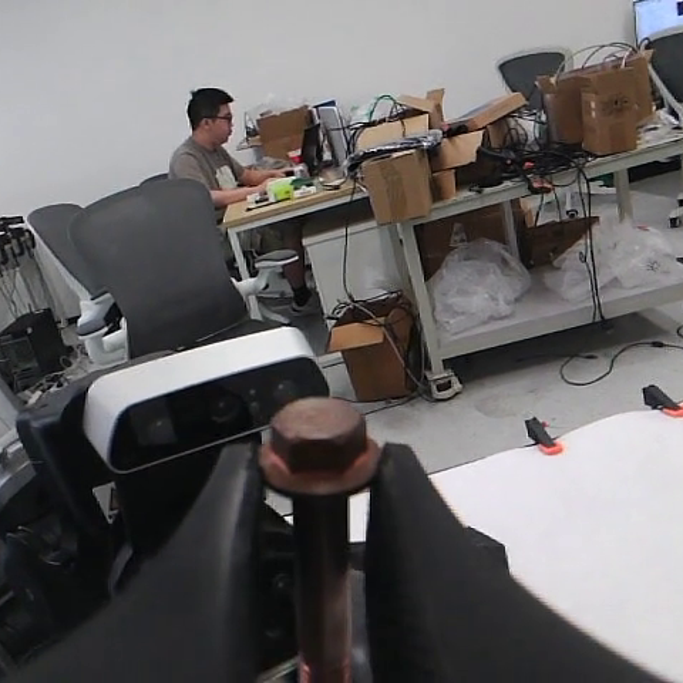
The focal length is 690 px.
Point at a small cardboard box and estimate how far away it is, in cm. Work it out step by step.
Pixel: (282, 131)
Edges: (281, 113), (290, 149)
Size in the image = sqrt((290 - 281)^2 + (149 - 113)^2) = 37 px
Real size ≈ 23.2 cm
Depth = focal length * real size / size in the image = 690 * 23.2 / 37 = 432.6 cm
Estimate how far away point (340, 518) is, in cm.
10.8
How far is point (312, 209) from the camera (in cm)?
311.8
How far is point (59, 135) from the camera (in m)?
4.583
